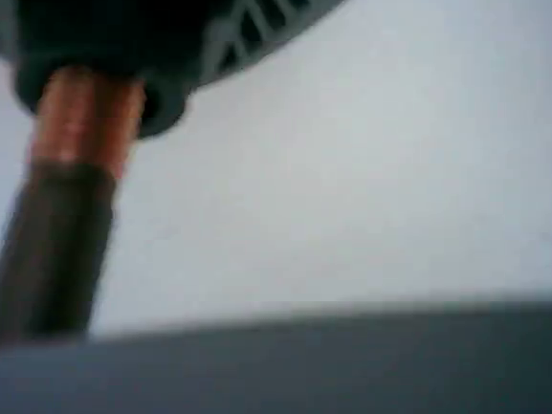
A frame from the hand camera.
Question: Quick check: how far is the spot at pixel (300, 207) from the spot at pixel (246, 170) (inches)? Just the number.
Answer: 1.6

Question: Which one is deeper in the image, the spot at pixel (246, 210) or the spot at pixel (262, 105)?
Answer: spot at pixel (262, 105)

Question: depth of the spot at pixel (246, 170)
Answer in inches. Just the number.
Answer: 10.2

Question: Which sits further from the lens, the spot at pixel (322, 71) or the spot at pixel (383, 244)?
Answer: spot at pixel (322, 71)

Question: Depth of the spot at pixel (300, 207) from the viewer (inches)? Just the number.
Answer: 9.7

